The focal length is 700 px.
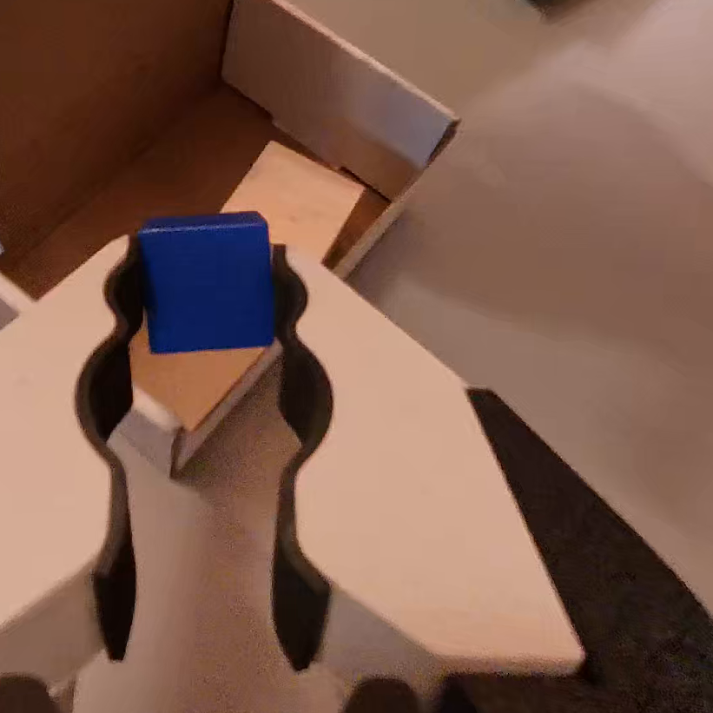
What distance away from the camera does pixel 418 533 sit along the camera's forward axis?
0.080 m

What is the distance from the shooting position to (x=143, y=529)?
0.745ft

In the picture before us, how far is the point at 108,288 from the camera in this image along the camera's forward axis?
11.1 centimetres

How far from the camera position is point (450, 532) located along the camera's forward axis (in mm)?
80
